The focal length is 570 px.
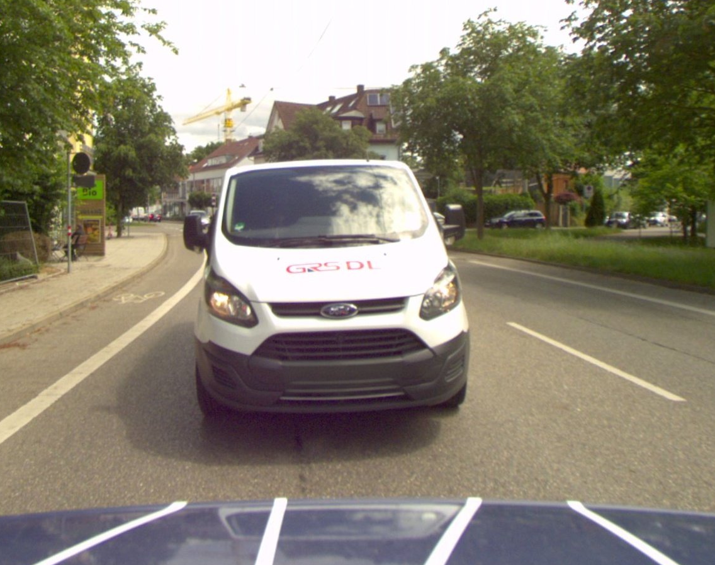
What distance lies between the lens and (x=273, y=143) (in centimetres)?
4346

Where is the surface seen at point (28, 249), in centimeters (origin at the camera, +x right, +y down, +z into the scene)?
(-883, -82, 1445)

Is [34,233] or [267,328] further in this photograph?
[34,233]

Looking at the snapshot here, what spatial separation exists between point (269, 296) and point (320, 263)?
18.9 inches

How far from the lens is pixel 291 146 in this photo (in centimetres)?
4137

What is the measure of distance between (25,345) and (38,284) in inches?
234

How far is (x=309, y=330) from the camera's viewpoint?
343cm

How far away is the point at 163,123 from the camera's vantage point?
32.1 metres

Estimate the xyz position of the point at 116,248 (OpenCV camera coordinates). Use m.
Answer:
(-10.70, -1.43, 24.47)

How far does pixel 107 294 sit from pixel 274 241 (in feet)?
24.4

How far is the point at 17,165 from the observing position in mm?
9862

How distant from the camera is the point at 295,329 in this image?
342cm

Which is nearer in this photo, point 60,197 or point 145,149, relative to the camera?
point 60,197

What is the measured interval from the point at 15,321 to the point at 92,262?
10.3 m

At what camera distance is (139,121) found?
31.4 meters

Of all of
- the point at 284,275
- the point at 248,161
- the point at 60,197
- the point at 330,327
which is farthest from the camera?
the point at 248,161

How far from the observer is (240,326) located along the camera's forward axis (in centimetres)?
345

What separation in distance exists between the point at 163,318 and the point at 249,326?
6202mm

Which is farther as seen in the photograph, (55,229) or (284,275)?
(55,229)

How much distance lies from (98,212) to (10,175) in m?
8.19

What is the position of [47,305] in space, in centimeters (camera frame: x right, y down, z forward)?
(-581, 48, 1029)

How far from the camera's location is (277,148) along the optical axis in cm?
4115

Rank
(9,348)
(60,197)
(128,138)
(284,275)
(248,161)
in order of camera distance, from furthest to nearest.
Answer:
1. (248,161)
2. (128,138)
3. (60,197)
4. (9,348)
5. (284,275)
